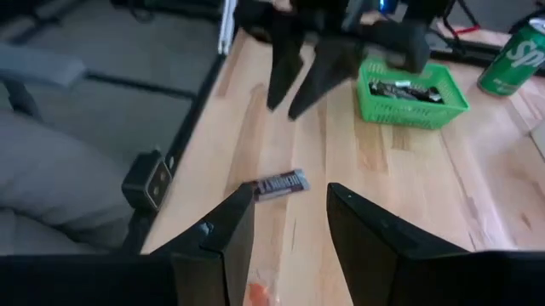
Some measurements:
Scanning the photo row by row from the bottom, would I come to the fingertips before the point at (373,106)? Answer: Yes.
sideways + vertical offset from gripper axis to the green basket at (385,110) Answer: Move the gripper 15.8cm right and 3.2cm down.
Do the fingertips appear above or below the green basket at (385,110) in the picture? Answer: In the picture, the fingertips are below the green basket at (385,110).
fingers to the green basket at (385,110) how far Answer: Looks like 34.6cm.
